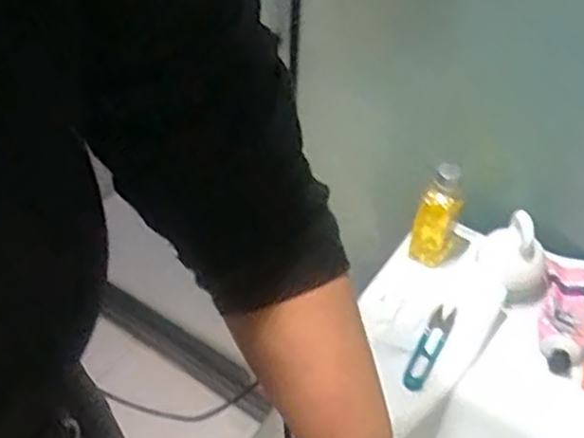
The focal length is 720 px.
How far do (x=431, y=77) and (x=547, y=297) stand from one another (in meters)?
0.271

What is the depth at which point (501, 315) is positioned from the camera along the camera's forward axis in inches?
28.82

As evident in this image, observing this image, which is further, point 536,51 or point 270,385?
point 536,51

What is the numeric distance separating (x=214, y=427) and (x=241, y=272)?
1.050 metres

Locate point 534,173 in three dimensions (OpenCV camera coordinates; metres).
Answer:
(0.279, -0.053, 0.827)

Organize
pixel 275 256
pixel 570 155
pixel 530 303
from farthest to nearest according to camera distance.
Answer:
pixel 570 155, pixel 530 303, pixel 275 256

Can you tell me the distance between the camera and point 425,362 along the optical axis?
67.8 centimetres

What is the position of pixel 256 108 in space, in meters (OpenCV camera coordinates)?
(-0.018, -0.057, 0.369)

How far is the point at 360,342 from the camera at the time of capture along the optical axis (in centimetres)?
41.8

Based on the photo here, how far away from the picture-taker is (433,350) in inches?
27.13

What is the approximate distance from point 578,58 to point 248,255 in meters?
0.463

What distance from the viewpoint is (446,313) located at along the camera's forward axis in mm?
716

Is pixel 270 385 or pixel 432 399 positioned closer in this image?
pixel 270 385

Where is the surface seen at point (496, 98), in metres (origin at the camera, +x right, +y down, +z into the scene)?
(0.222, -0.132, 0.782)

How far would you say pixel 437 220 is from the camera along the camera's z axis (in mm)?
746

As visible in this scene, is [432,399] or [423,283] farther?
[423,283]

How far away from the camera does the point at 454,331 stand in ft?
2.298

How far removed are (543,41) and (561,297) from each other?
0.838 ft

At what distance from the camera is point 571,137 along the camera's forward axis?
0.786 m

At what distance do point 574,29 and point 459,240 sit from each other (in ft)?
0.801

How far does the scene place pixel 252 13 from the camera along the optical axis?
1.156ft

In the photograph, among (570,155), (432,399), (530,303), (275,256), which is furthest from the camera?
(570,155)

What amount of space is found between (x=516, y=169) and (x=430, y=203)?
6.17 inches
